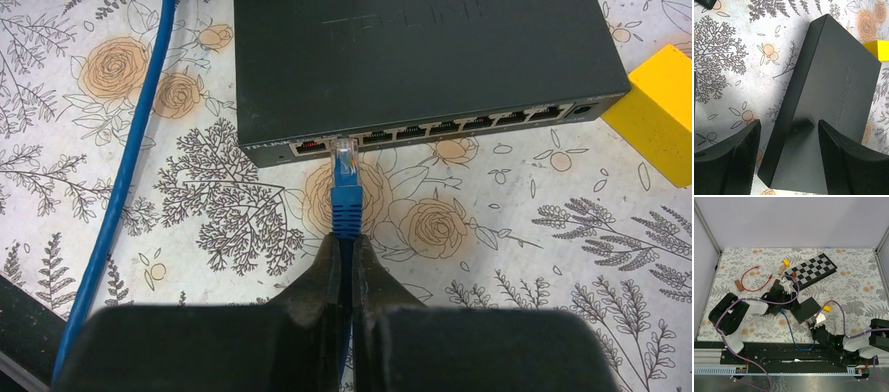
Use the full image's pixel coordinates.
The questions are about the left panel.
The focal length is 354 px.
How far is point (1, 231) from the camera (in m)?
0.169
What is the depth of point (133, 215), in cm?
16.6
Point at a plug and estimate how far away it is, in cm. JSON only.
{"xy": [346, 164], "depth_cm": 13.9}
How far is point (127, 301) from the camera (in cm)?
15.5
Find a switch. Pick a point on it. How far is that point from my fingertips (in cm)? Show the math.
Where the fingertips would meet: pixel (347, 243), depth: about 14.9 cm
Switch: pixel (424, 65), depth: about 14.6 cm
Ahead = object depth - fingertip depth = 14.6 - 14.9 = -0.3 cm
Right of the fingertips: about 3.2 cm
Down from the fingertips: about -7.4 cm
Distance = sqrt(ahead^2 + right^2 + down^2) = sqrt((-0.3)^2 + 3.2^2 + (-7.4)^2) = 8.1 cm
